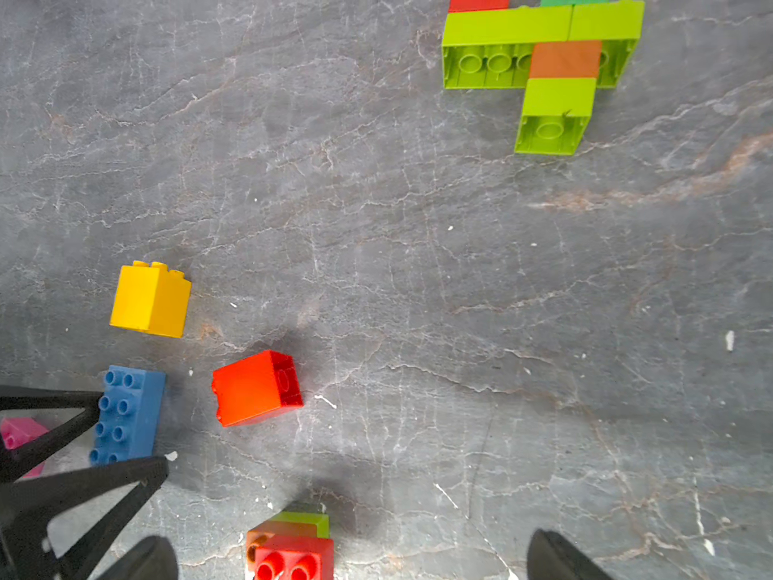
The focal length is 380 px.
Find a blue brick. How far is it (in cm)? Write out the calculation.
Location: (130, 400)
Edge pixels: (100, 413), (157, 424)
Apparent span = sqrt((157 - 100)^2 + (424 - 413)^2) = 58 px
True span: about 3.7 cm
Depth = focal length * true span / apparent span = 380 * 3.7 / 58 = 24.2 cm
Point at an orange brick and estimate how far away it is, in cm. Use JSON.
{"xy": [568, 58], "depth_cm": 19.1}
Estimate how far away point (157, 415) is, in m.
0.263
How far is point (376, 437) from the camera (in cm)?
22.2
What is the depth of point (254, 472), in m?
0.240
